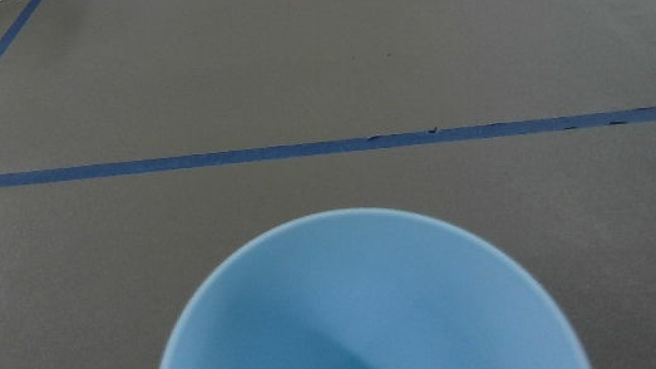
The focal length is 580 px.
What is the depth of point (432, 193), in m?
0.26
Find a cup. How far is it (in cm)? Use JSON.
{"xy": [378, 330], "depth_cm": 15.2}
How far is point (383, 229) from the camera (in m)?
0.14
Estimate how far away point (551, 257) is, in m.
0.22
